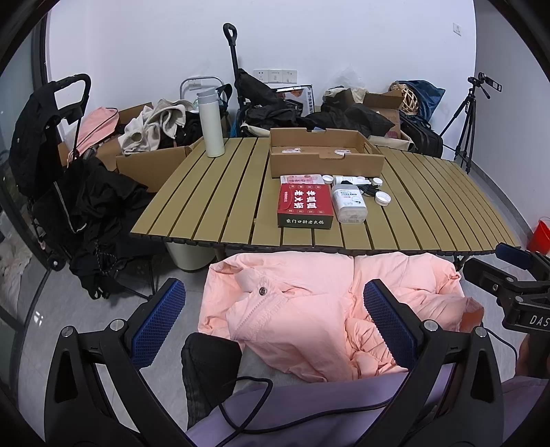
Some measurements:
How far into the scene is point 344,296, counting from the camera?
308 mm.

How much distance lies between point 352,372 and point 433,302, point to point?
138 mm.

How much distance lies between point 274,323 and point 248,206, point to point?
285 mm.

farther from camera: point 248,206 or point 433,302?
Point 248,206.

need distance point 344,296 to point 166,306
290 mm.

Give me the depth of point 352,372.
204 mm.

